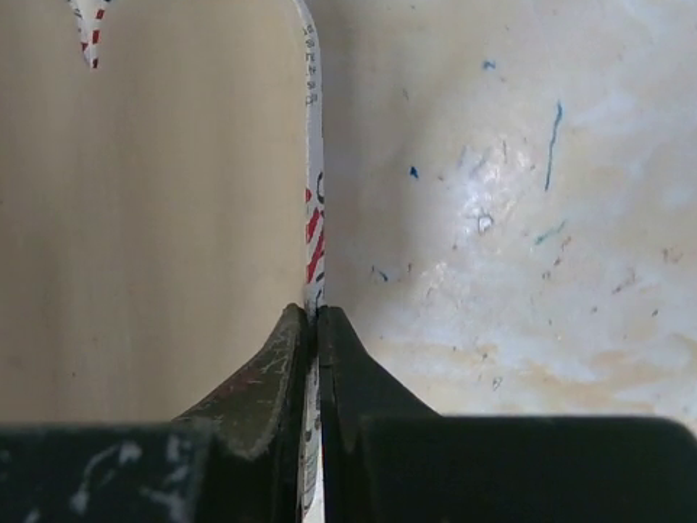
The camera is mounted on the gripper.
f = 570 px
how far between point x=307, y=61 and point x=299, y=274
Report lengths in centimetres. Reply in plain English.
About 5.7 cm.
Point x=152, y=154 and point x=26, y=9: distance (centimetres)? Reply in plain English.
Around 4.8 cm.
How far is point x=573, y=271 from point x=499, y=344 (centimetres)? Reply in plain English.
Roughly 3.3 cm.
